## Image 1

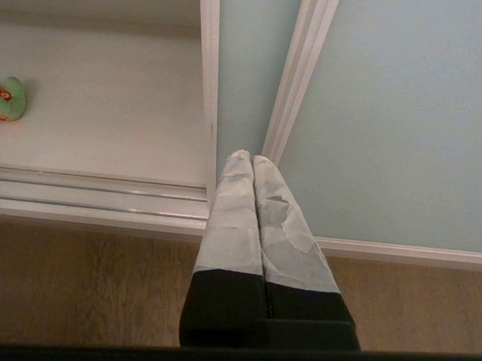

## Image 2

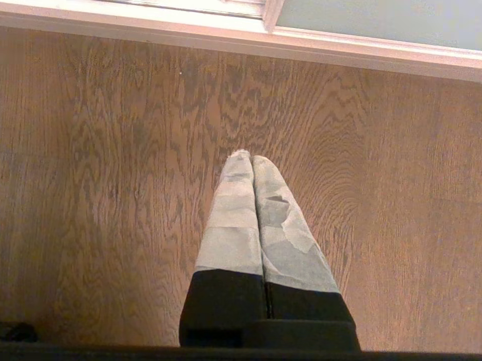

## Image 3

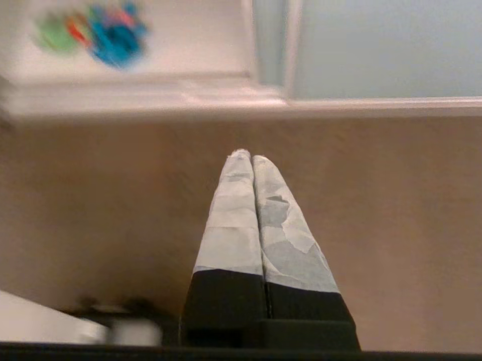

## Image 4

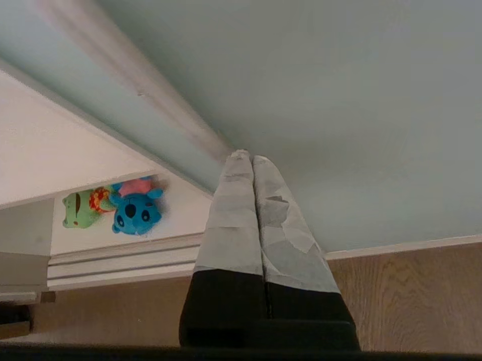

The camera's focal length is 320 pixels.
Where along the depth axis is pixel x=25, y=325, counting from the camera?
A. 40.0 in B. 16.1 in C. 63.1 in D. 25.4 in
A. 40.0 in
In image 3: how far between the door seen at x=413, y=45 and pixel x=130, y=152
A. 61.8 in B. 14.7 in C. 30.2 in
C. 30.2 in
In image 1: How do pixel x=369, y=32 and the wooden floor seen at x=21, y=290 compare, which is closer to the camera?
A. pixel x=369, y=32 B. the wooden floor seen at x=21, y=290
A. pixel x=369, y=32
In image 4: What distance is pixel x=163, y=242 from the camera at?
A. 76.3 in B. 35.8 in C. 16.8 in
B. 35.8 in
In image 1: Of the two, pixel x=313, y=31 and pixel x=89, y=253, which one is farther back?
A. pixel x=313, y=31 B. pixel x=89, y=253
B. pixel x=89, y=253
